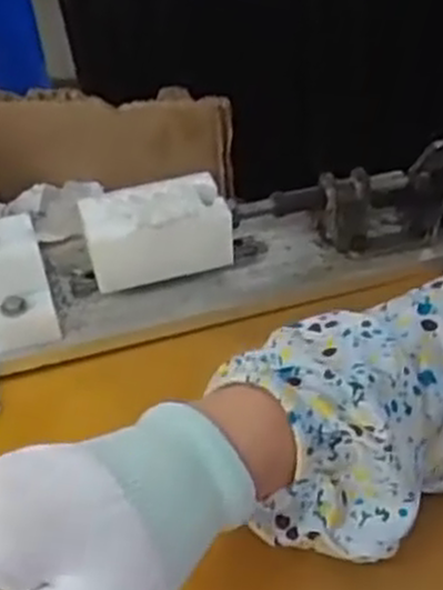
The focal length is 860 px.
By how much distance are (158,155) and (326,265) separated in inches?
5.38

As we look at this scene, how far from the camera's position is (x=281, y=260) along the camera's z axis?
45.7cm

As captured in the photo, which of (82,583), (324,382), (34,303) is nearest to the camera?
(82,583)

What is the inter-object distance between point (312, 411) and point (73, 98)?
28.2 centimetres

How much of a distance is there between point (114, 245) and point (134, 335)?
4.6 centimetres

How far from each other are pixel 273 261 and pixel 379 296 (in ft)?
0.20

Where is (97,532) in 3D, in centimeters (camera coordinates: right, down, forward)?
(-3.6, 6.9, 24.4)

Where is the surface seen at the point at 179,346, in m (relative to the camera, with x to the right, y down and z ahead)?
(-0.021, 0.026, 0.435)

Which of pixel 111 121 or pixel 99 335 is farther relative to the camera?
pixel 111 121

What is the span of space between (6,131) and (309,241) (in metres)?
0.19

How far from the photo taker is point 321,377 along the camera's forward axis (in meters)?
0.30

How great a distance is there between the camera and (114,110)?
1.657 feet

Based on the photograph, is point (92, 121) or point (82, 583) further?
point (92, 121)

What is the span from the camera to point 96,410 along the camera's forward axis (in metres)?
0.42

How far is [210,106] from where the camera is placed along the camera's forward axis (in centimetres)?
49.4

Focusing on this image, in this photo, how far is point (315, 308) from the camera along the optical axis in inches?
17.71

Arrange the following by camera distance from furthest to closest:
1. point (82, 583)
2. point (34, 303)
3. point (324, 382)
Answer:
point (34, 303)
point (324, 382)
point (82, 583)

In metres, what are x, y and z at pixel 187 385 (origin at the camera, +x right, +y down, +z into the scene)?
(-0.018, 0.046, 0.438)

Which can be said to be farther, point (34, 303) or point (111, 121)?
point (111, 121)

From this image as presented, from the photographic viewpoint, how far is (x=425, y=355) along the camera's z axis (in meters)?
0.32

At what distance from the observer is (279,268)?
0.45 meters

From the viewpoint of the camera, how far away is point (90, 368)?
42.7cm

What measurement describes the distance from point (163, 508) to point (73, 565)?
0.104 feet
